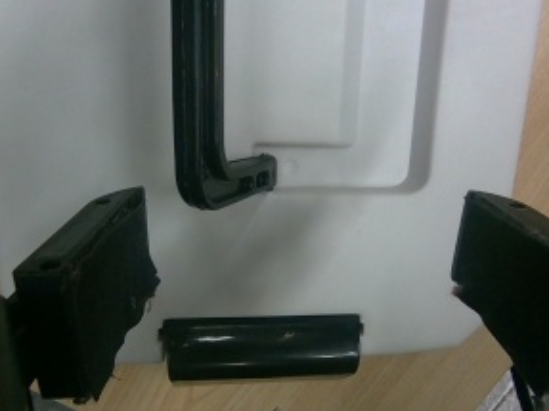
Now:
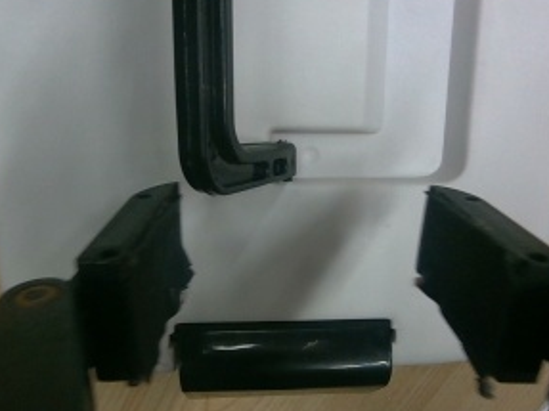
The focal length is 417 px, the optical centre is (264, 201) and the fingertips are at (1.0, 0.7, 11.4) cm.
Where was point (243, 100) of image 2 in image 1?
[231, 115]
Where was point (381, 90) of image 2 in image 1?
[355, 108]
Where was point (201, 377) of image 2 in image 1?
[186, 367]
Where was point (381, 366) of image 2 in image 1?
[350, 356]
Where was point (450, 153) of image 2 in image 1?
[415, 166]
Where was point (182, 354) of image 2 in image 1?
[169, 347]
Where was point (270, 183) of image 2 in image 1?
[254, 194]
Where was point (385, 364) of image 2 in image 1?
[354, 354]
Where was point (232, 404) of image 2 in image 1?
[214, 390]
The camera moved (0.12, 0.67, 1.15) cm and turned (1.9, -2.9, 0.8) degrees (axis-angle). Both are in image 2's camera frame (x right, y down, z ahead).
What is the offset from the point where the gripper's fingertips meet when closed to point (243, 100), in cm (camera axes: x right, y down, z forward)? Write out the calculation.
Same point in image 1: (231, 115)
Lens distortion: small
Corrected for the turn = (231, 115) rotated by (-1.9, 2.9, -0.8) degrees = (251, 130)
Disparity in y = 130 − 100 = 30 px
Pixels from centre = 130 − 201 = -71 px
Depth = (focal length × move down − pixels from centre × move ahead) / disparity = (417 × 0.67 − (-71) × 1.15) / 30 = (279.39 − (-81.65)) / 30 = 361.04 / 30 = 12.0 cm
Right of the camera = (x − centre x) × depth / focal length = (243 − 264) × 12.0 / 417 = -0.6 cm
Down from the camera = (y − centre y) × depth / focal length = (100 − 201) × 12.0 / 417 = -2.9 cm
From the fingertips = (right, down, depth) − fingertips = (-0.6, -2.9, 12.0) − (1.0, 0.7, 11.4) = (-1.6, -3.6, 0.6) cm
Between the fingers? no
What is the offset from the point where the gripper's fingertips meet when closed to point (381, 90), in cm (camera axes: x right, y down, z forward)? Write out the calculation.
Same point in image 1: (355, 108)
Lens distortion: small
Corrected for the turn = (355, 108) rotated by (-1.9, 2.9, -0.8) degrees = (375, 120)
Disparity in y = 120 − 90 = 30 px
Pixels from centre = 120 − 201 = -81 px
Depth = (focal length × move down − pixels from centre × move ahead) / disparity = (417 × 0.67 − (-81) × 1.15) / 30 = (279.39 − (-93.15)) / 30 = 372.54 / 30 = 12.4 cm
Right of the camera = (x − centre x) × depth / focal length = (381 − 264) × 12.4 / 417 = 3.5 cm
Down from the camera = (y − centre y) × depth / focal length = (90 − 201) × 12.4 / 417 = -3.3 cm
From the fingertips = (right, down, depth) − fingertips = (3.5, -3.3, 12.4) − (1.0, 0.7, 11.4) = (2.5, -4.0, 1.0) cm
Between the fingers? no
